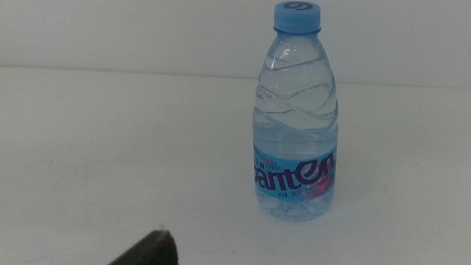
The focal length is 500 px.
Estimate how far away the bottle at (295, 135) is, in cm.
37.9
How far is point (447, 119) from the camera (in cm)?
56.3
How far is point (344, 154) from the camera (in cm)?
48.5
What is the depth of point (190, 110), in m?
0.55
